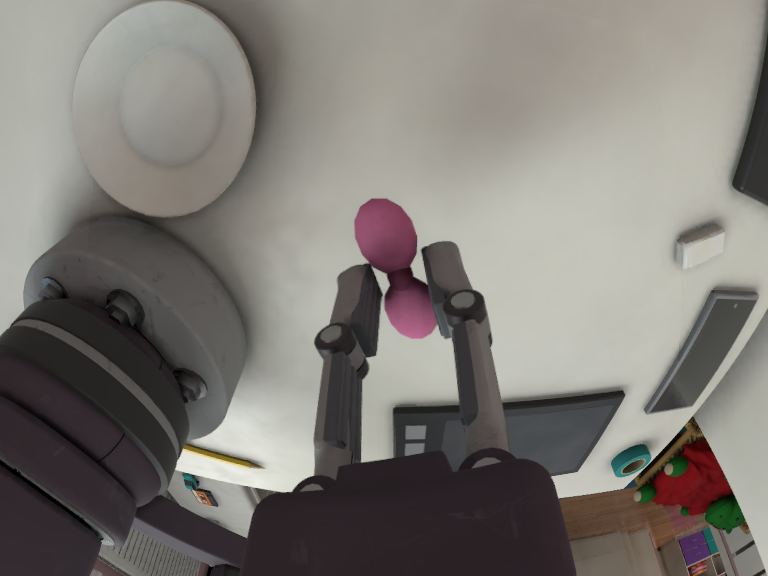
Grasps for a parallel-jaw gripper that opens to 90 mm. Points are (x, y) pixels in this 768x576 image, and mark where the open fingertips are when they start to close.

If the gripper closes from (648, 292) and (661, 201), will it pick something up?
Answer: No

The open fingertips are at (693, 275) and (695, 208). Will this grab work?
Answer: Yes

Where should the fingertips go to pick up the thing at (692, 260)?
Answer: [[695, 267], [697, 215]]

